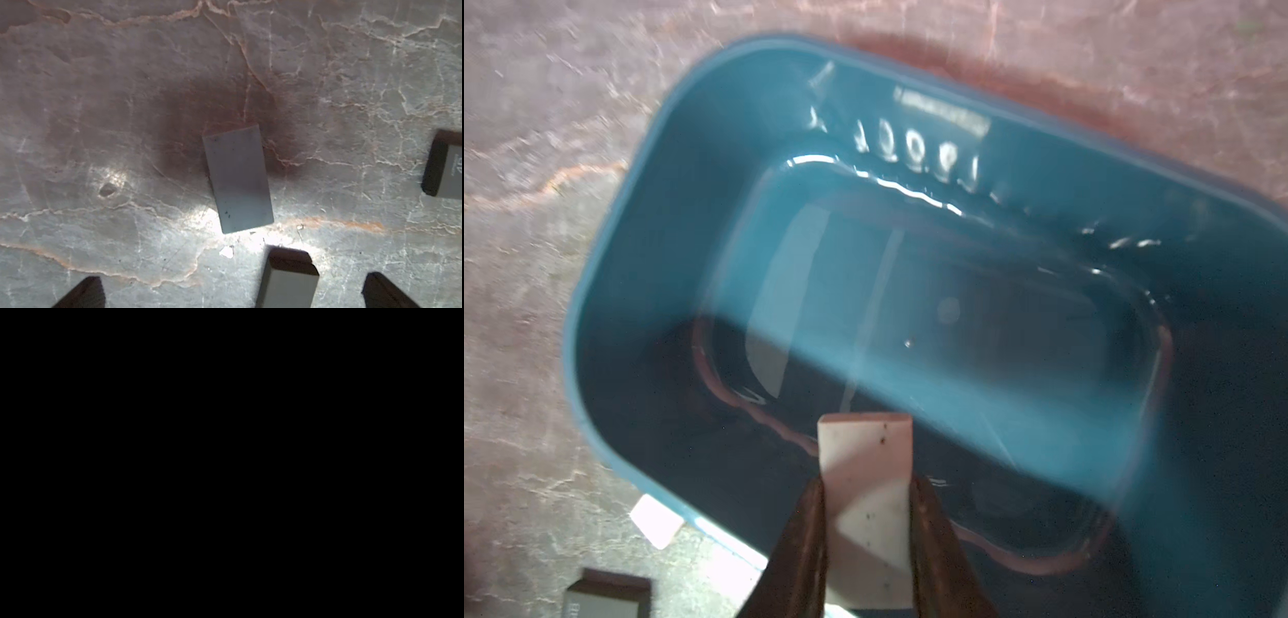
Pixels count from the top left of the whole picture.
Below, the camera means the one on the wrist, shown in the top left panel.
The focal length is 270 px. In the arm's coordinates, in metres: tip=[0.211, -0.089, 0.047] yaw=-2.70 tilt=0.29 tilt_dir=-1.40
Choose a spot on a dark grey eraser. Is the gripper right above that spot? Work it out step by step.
Dark grey eraser: at (283, 306)
Where the gripper would land: (227, 230)
Gap right in the image ≈ 0.028 m
Gap up in the image ≈ -0.035 m
Image right, in the arm's axes = (cos(yaw), sin(yaw)) = (cos(-2.70), sin(-2.70)) = (-0.904, -0.427)
Image up, in the arm's axes = (-sin(yaw), cos(yaw)) = (0.427, -0.904)
Move = gap right * image right + gap up * image up = 0.028 * (-0.904, -0.427) + (-0.035) * (0.427, -0.904) = (-0.040, 0.020) m
Goal = tip + move = (0.211, -0.089) + (-0.040, 0.020) = (0.171, -0.069) m
Distance to move = sqrt((-0.040)^2 + 0.020^2) = 0.045 m
Lined up (within 0.02 m)? 0.045 >= 0.02, so no
